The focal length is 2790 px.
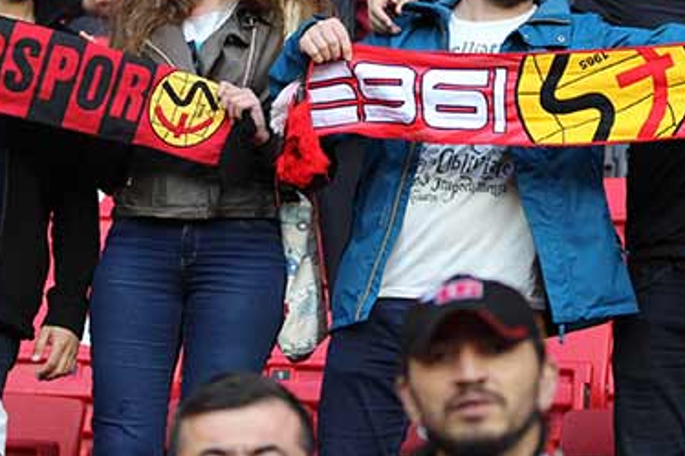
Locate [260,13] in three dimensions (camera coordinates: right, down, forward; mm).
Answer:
(-211, -554, 7218)

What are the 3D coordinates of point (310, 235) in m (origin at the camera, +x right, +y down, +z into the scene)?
(-0.08, 0.02, 7.21)

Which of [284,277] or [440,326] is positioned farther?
[284,277]

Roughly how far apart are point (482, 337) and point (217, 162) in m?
2.78

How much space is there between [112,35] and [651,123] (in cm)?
148

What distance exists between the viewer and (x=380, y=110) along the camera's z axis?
6.88 meters

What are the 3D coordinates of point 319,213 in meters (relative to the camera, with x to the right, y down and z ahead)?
(-0.06, -0.04, 7.48)

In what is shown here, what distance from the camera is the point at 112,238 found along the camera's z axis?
7078mm

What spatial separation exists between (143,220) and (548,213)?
103 centimetres

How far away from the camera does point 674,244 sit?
6.88 meters

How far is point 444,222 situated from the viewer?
6803mm

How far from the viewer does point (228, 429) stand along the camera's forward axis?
15.4 ft

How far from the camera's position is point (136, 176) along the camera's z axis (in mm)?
7131

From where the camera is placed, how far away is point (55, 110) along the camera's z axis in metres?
7.19

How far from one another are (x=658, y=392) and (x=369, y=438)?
72cm

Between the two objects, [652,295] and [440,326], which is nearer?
[440,326]

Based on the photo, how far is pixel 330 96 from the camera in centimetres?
689

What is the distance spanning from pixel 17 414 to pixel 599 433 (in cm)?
163

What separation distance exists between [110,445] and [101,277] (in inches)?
16.5

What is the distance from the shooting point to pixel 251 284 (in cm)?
692
